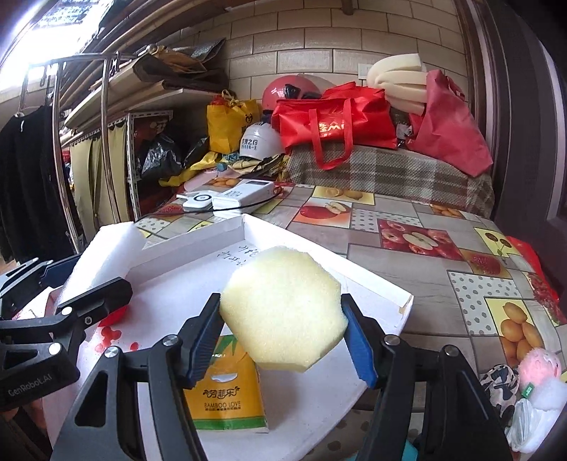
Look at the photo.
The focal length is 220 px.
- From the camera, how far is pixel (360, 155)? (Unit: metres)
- Depth: 0.608 metres.
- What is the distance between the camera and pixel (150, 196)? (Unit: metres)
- The camera is 0.989 metres from pixel (150, 196).
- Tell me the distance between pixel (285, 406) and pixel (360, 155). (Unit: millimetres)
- About 663 millimetres.
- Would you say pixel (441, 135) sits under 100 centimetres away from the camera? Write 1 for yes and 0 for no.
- 1
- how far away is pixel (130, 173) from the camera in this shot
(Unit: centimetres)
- Close to 81.8 centimetres.
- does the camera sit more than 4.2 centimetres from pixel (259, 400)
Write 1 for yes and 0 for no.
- 1
